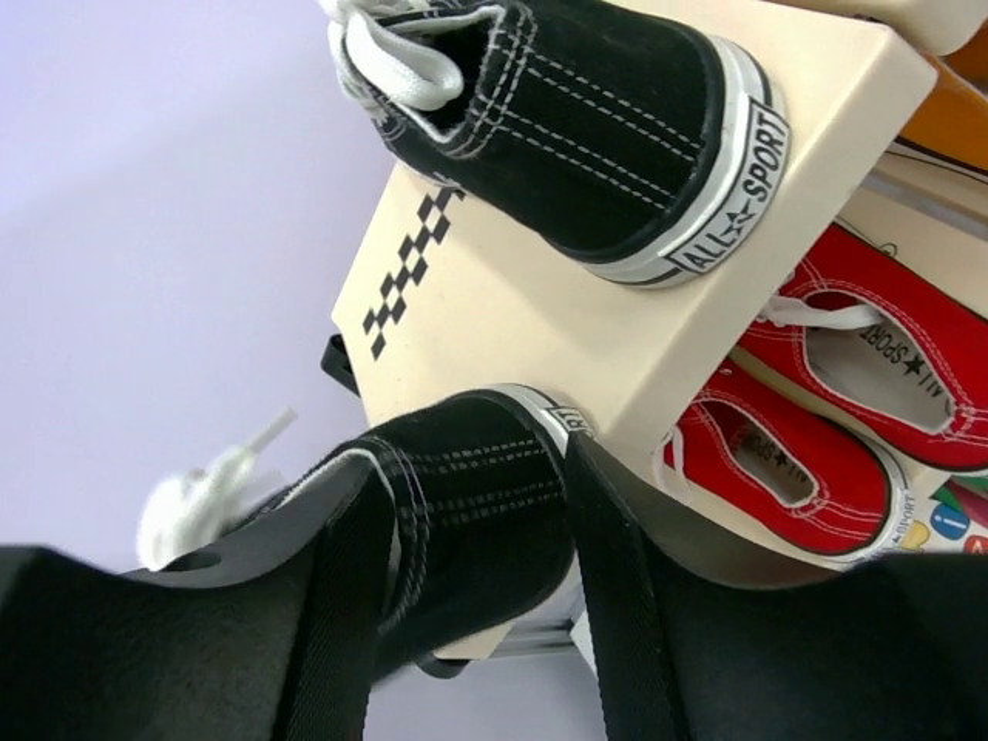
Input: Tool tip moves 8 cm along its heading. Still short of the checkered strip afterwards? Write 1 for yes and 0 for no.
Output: 1
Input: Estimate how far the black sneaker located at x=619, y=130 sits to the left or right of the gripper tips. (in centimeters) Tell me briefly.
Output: Something like 2.8 cm to the right.
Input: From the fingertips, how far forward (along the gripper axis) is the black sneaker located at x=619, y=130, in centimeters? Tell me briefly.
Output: 3.0 cm more.
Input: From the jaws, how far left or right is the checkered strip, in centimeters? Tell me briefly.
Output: 2.9 cm to the left to line up with the checkered strip.
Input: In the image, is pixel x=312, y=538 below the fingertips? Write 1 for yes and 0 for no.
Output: 1.
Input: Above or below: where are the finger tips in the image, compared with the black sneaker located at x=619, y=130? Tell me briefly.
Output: In the image, the finger tips are below the black sneaker located at x=619, y=130.
